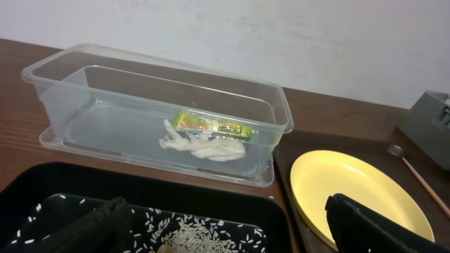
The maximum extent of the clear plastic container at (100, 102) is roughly 28 centimeters.
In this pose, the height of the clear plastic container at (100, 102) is 10 centimeters.
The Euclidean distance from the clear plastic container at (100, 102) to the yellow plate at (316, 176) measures 31 centimeters.
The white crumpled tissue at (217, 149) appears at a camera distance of 30 centimeters.
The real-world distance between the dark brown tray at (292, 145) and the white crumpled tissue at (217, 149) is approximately 17 centimeters.
